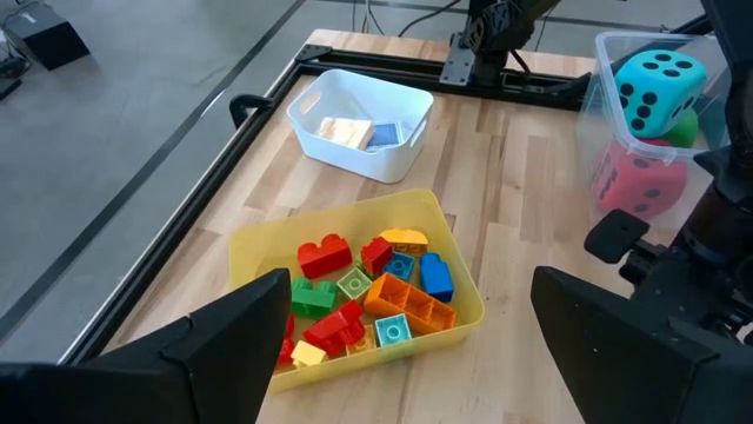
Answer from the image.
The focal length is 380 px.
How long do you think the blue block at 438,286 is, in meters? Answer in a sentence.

Judging from the image, the blue block at 438,286 is about 0.058 m long.

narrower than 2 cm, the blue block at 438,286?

nope

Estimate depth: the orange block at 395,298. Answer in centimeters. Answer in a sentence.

From where the picture was taken, the orange block at 395,298 is about 41.5 cm away.

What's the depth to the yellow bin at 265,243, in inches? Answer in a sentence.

The distance between the lens and the yellow bin at 265,243 is 19.0 in.

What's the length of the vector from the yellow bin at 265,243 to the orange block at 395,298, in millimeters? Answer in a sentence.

A straight line from the yellow bin at 265,243 to the orange block at 395,298 would be 184 mm long.

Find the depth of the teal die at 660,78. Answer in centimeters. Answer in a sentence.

The teal die at 660,78 lies at roughly 44.8 cm from the camera.

